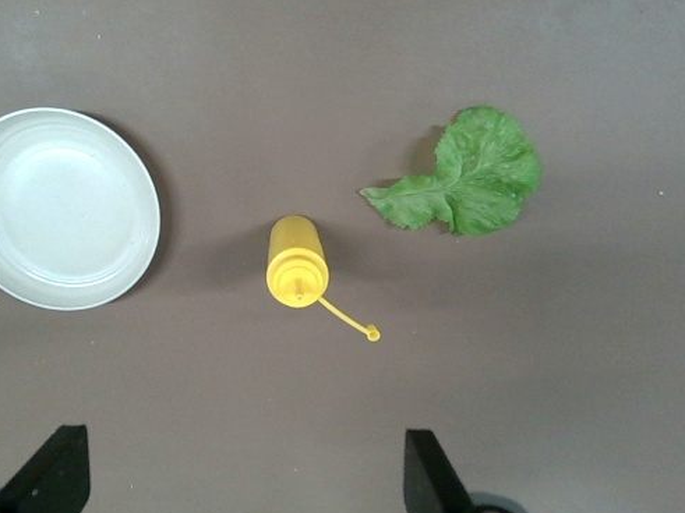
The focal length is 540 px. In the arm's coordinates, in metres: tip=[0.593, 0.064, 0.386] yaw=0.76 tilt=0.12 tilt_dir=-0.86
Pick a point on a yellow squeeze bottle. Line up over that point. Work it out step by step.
Yellow squeeze bottle: at (297, 262)
Spot straight below the gripper: (274, 214)
Offset right in the image: about 0.020 m
Offset up in the image: about -0.011 m
Image right, in the arm's axes = (cos(yaw), sin(yaw)) = (cos(0.76), sin(0.76)) = (0.725, 0.689)
Image up, in the arm's axes = (-sin(yaw), cos(yaw)) = (-0.689, 0.725)
Move = offset right * image right + offset up * image up = 0.020 * (0.725, 0.689) + (-0.011) * (-0.689, 0.725) = (0.022, 0.006) m
Goal = tip + move = (0.593, 0.064) + (0.022, 0.006) = (0.615, 0.070) m
Distance to move = sqrt(0.022^2 + 0.006^2) = 0.023 m
Lined up before moving (within 0.02 m)? 0.023 >= 0.02, so no
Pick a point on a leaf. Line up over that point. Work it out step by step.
Leaf: at (480, 186)
Spot straight below the gripper: (274, 214)
Offset right in the image: about 0.200 m
Offset up in the image: about 0.028 m
Image right, in the arm's axes = (cos(yaw), sin(yaw)) = (cos(0.76), sin(0.76)) = (0.725, 0.689)
Image up, in the arm's axes = (-sin(yaw), cos(yaw)) = (-0.689, 0.725)
Move = offset right * image right + offset up * image up = 0.200 * (0.725, 0.689) + 0.028 * (-0.689, 0.725) = (0.126, 0.158) m
Goal = tip + move = (0.593, 0.064) + (0.126, 0.158) = (0.719, 0.222) m
Distance to move = sqrt(0.126^2 + 0.158^2) = 0.202 m
Lined up before moving (within 0.02 m)? 0.202 >= 0.02, so no
